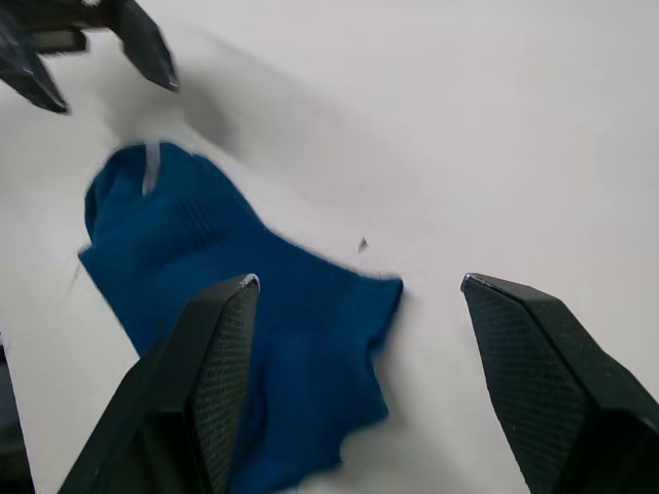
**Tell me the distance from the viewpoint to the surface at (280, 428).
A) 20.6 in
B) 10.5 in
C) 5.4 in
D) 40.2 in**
C

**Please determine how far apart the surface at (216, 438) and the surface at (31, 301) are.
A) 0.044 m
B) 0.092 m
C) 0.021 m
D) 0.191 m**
D

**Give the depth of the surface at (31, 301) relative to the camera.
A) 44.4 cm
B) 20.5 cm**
B

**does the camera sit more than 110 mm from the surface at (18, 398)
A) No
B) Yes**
B

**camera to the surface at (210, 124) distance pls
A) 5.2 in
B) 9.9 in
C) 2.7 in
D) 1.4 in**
B

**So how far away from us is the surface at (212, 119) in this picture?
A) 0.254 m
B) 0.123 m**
A

